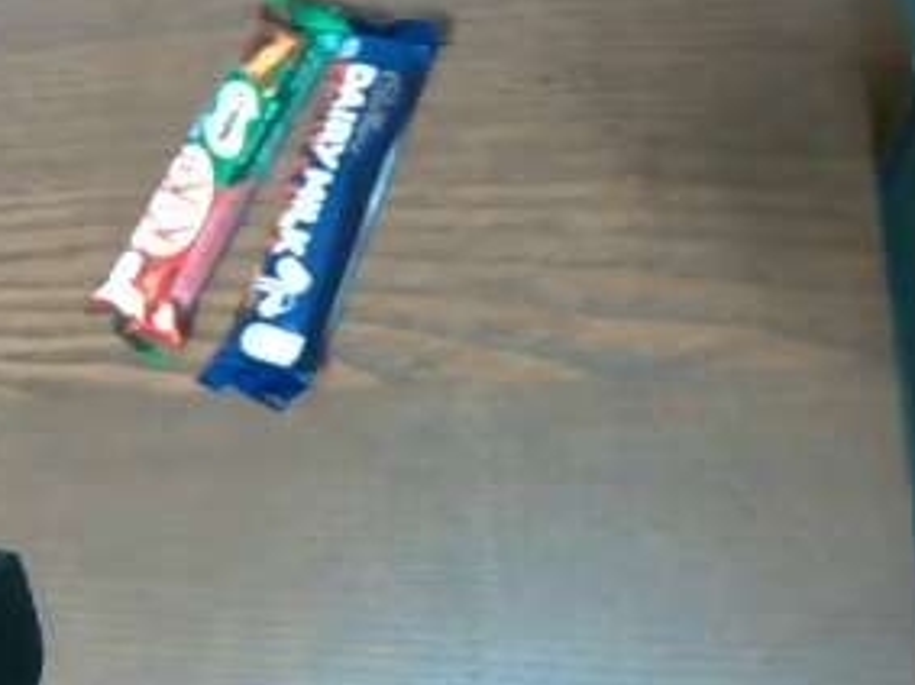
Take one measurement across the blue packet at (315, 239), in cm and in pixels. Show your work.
True size ~ 14.2 cm
Edge pixels: (251, 394), (407, 22)
Apparent size = sqrt((407 - 251)**2 + (394 - 22)**2) = 403 px
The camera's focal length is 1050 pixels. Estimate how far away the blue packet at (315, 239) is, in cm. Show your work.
Distance = focal length * true size / apparent size = 1050 * 14.2 / 403 = 37.0 cm
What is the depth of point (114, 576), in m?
0.36
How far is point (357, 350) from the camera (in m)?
0.37
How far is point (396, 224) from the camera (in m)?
0.38
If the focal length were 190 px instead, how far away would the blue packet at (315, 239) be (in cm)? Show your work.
Distance = focal length * true size / apparent size = 190 * 14.2 / 403 = 6.7 cm
